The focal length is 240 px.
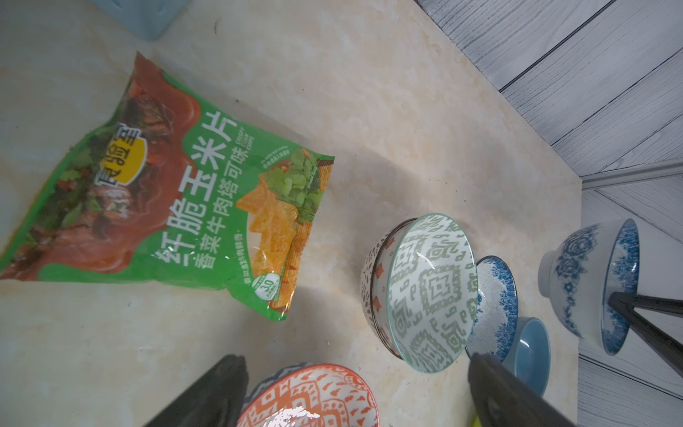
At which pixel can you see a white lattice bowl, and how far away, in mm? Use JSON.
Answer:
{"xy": [369, 281], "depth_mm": 183}

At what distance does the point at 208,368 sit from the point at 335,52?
0.285 meters

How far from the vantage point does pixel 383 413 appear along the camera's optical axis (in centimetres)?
25.0

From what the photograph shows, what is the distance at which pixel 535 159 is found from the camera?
0.493 m

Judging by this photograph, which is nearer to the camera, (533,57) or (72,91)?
(72,91)

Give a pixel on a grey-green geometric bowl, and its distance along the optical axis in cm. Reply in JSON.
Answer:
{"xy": [429, 291], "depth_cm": 24.4}

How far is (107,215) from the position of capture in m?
0.122

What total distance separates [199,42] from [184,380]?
0.228 meters

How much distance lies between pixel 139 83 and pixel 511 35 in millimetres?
458

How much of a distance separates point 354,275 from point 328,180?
92 mm

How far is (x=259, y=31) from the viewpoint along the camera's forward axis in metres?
0.203

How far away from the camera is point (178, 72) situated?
0.560 feet

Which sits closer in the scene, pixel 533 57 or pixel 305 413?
pixel 305 413

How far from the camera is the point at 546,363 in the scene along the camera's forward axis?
0.371 m

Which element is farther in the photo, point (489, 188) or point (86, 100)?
point (489, 188)

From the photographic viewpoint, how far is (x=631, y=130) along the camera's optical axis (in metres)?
0.489

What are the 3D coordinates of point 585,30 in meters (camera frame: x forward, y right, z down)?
(0.335, 0.331, -0.255)

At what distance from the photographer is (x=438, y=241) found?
0.228 m

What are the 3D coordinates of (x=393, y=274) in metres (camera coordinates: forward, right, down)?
(0.230, 0.043, 0.045)

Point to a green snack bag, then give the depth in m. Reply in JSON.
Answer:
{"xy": [178, 207], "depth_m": 0.134}
